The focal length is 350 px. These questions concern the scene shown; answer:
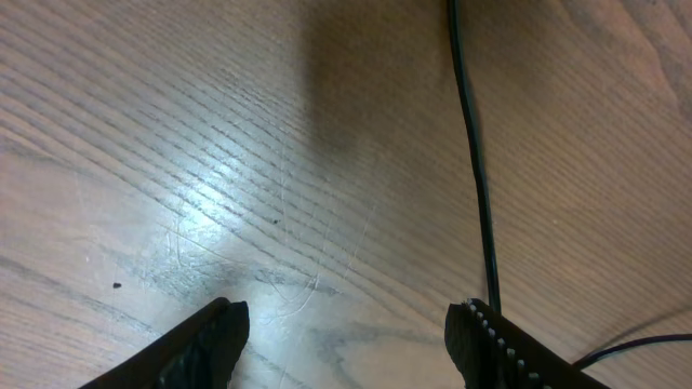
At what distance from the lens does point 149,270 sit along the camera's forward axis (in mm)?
187

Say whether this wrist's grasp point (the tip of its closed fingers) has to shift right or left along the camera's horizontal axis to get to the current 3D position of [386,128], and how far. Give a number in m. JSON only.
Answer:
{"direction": "right", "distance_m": 0.020}

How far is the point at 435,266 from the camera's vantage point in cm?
20.2

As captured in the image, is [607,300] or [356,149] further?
[607,300]

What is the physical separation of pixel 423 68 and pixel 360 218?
81mm

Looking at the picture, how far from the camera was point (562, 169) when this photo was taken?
0.622ft

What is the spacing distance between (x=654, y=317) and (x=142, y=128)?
12.96 inches

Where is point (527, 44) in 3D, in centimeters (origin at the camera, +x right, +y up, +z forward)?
(8.5, 7.1, 16.5)

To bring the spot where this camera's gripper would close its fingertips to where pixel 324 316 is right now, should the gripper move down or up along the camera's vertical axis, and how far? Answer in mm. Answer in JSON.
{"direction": "down", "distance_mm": 38}

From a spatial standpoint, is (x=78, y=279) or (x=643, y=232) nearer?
(x=78, y=279)

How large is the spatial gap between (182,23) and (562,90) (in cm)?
18.1

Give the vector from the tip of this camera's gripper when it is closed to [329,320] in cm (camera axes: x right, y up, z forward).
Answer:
(-1.1, -4.1, 11.3)

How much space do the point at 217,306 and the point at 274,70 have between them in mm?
110

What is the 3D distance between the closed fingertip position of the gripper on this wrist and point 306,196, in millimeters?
94

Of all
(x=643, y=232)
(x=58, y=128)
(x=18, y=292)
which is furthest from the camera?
(x=643, y=232)

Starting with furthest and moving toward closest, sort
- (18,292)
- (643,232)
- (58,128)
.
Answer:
(643,232) > (18,292) > (58,128)

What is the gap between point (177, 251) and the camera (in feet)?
0.605

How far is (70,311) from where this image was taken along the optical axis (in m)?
0.191

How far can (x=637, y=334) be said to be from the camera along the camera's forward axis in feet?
0.778

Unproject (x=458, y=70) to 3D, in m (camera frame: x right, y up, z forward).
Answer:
(0.052, 0.059, 0.166)

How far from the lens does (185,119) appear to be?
0.532ft

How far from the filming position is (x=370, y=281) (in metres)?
0.202

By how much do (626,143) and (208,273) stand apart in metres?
0.237

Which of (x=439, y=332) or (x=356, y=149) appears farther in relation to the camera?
(x=439, y=332)

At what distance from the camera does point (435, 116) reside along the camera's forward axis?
17.3cm

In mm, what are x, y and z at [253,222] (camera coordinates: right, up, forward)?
(-49, -14, 183)

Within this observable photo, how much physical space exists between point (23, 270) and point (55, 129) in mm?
81
